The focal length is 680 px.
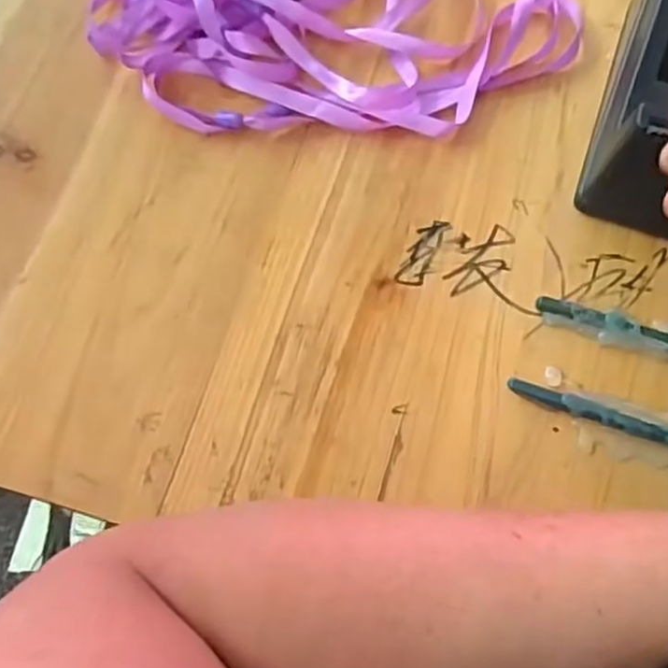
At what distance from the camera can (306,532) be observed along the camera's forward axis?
9.27 inches

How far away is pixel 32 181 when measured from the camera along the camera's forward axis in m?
0.385

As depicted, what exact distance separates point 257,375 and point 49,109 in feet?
0.655

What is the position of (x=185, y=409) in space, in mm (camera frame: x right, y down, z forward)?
(-71, 38, 333)

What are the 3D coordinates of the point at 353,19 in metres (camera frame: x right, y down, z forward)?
(0.013, -0.185, 0.422)

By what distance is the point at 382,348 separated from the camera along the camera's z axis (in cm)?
33.9

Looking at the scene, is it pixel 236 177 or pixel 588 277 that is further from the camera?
pixel 236 177

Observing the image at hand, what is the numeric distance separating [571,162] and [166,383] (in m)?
0.246

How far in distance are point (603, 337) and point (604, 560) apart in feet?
0.447

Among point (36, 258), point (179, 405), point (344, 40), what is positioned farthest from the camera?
point (344, 40)

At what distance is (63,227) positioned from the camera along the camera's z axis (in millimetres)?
375

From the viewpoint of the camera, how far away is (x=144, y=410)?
33.2cm

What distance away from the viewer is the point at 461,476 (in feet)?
1.024

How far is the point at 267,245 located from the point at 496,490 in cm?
17.2

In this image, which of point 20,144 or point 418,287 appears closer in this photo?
point 418,287

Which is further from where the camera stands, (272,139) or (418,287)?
(272,139)

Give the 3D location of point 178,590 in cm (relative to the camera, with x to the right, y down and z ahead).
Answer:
(-5.2, 8.8, 22.6)

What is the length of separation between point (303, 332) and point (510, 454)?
119 millimetres

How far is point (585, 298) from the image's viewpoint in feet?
1.129

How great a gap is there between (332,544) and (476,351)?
0.140 meters

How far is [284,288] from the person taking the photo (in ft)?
1.165

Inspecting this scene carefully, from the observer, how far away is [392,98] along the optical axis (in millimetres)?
388

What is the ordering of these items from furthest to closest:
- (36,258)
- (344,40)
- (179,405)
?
(344,40), (36,258), (179,405)
